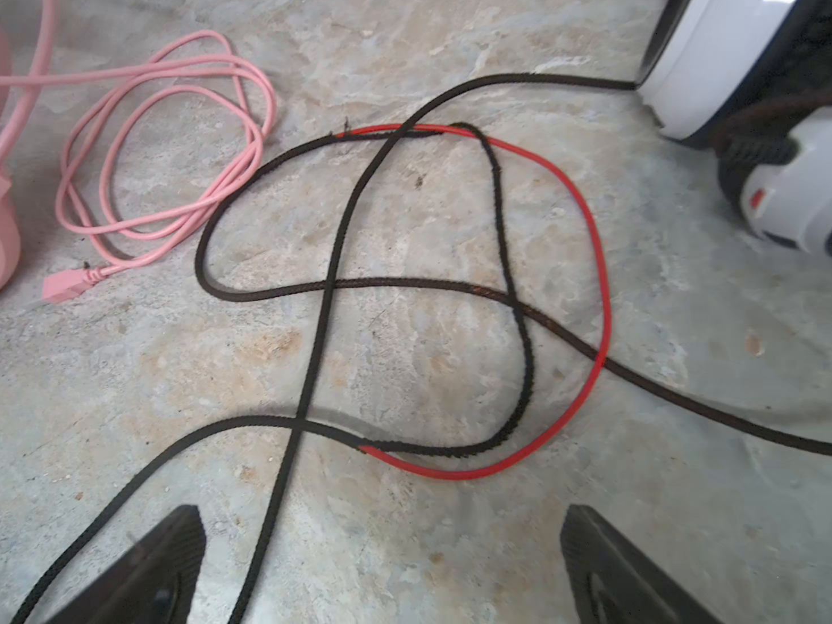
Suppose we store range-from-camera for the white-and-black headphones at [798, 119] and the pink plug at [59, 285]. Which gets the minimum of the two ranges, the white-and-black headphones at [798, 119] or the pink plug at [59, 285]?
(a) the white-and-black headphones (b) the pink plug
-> a
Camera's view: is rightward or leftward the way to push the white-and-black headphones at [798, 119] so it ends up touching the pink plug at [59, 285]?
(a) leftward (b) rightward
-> a
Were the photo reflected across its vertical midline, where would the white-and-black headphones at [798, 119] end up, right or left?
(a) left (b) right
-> a
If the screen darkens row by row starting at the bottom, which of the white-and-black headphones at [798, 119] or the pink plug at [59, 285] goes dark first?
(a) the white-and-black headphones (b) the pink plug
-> b
